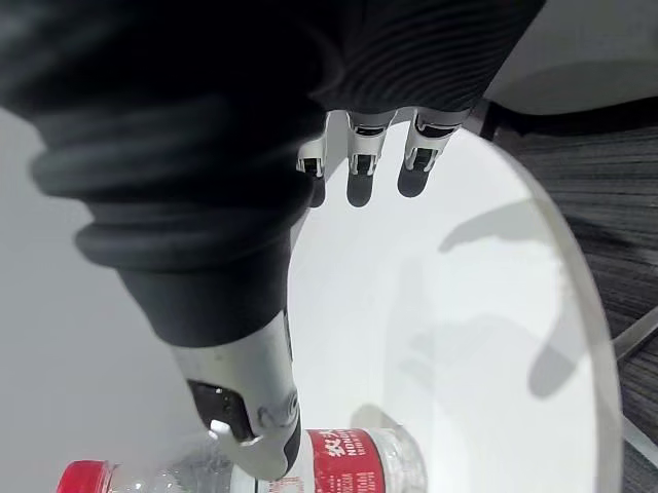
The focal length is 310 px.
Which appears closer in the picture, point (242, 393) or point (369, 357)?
point (242, 393)

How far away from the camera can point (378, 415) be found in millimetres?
241

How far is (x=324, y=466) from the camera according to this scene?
202 millimetres

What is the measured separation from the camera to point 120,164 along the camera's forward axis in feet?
0.137

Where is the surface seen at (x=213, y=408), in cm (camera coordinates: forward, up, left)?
(7.1, -3.5, 2.4)

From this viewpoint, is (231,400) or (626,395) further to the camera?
(626,395)

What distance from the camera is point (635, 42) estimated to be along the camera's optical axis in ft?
1.177

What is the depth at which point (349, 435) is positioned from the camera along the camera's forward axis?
0.228m

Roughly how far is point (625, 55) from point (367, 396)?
531 mm

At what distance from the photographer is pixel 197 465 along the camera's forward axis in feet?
0.588

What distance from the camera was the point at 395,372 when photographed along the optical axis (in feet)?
0.764

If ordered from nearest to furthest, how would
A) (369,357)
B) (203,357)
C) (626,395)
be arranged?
(203,357) → (369,357) → (626,395)

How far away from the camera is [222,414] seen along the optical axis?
0.073 metres

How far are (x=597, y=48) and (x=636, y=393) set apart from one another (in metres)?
0.549

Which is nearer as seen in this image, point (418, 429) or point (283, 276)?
point (283, 276)

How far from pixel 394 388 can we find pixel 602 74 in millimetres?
538

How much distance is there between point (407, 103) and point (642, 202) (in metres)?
0.760

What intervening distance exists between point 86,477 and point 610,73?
2.317 ft

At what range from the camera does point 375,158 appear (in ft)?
0.512

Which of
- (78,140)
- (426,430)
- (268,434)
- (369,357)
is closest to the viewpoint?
(78,140)

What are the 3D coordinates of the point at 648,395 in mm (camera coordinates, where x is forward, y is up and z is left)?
(500, -231, -548)

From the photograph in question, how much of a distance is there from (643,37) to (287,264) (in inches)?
21.60

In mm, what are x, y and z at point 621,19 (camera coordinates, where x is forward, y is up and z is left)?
(333, 269, -340)
